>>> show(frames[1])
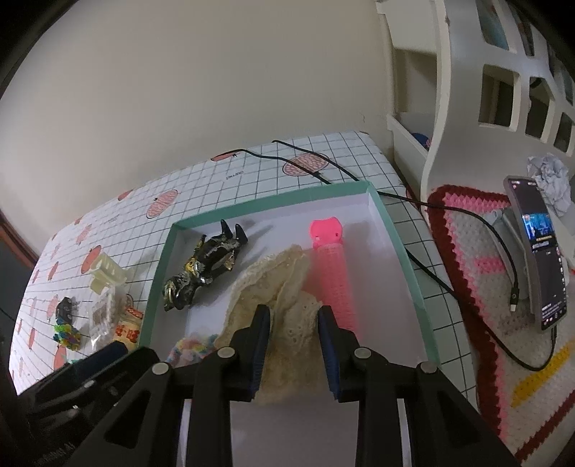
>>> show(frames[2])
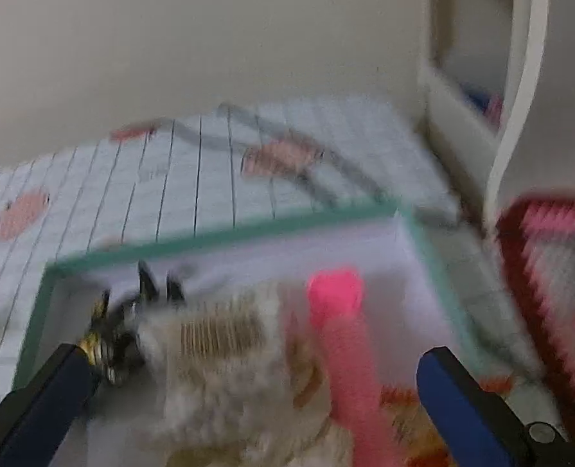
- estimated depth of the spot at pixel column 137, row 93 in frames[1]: 30.0 centimetres
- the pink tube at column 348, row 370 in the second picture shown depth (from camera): 16.1 centimetres
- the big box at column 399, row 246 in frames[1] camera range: 16.3 centimetres
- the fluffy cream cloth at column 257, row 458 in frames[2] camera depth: 12.2 centimetres
